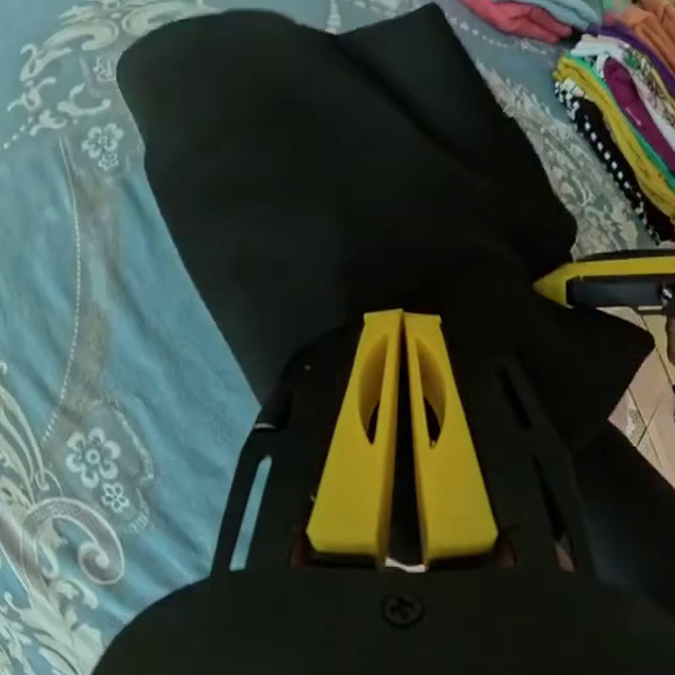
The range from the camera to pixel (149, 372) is 250 mm.
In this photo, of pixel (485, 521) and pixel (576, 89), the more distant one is pixel (576, 89).
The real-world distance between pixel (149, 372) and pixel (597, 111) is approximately 751 mm.
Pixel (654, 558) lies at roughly 216 mm from the camera.
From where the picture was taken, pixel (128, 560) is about 208 mm away.
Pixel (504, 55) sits 506 mm from the camera.
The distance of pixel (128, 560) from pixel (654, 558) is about 438 mm.
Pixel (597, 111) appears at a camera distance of 462 mm.
